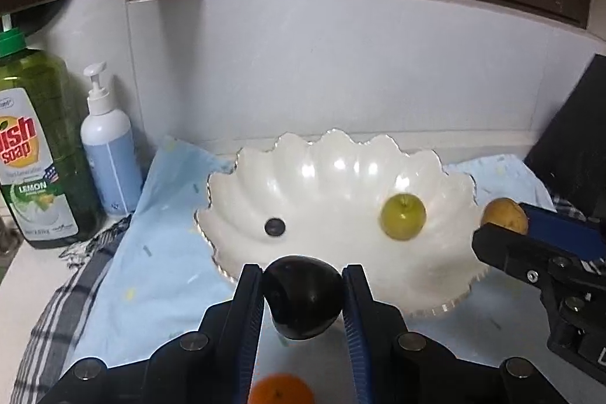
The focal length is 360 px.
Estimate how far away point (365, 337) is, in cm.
7.9
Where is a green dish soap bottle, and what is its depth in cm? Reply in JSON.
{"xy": [29, 125], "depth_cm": 26.9}
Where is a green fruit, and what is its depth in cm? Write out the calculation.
Position in the image: (405, 211)
Edge pixels: (379, 217), (426, 217)
Span in the image = 426 - 379 = 47 px
True span ≈ 4.8 cm
Distance = focal length · true span / span in the image = 360 · 4.8 / 47 = 36.8 cm
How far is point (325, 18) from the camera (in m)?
0.378
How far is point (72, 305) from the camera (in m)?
0.273
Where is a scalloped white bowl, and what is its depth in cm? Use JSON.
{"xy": [327, 188], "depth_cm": 43.2}
